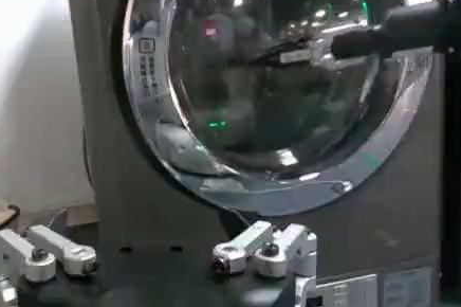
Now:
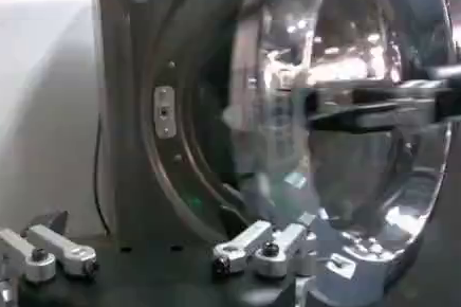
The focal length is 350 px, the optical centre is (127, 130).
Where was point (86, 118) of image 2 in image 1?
[73, 88]
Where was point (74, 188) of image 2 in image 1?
[65, 159]
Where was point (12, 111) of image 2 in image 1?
out of view
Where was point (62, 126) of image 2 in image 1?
[50, 98]
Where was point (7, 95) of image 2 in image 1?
out of view
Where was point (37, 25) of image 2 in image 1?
out of view
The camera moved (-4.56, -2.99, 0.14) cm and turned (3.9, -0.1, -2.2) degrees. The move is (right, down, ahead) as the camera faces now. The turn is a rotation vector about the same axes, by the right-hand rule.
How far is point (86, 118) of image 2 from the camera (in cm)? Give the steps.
In image 1: (73, 88)
Lens distortion: small
With the camera's turn undone = (73, 88) rotated by (-3.9, 0.1, 2.2) degrees = (75, 110)
Disparity in x = 75 - 86 = -11 px
Pixels from centre = 75 - 127 = -52 px
Depth = (focal length * move right - pixels from centre * move ahead) / disparity = (350 * (-4.56) - (-52) * 0.14) / (-11) = (-1596 - (-7.28)) / (-11) = -1588.72 / (-11) = 144.4 cm
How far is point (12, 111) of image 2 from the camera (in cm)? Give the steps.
In image 1: out of view, so can't triangulate
Estimated depth: about 141.5 cm
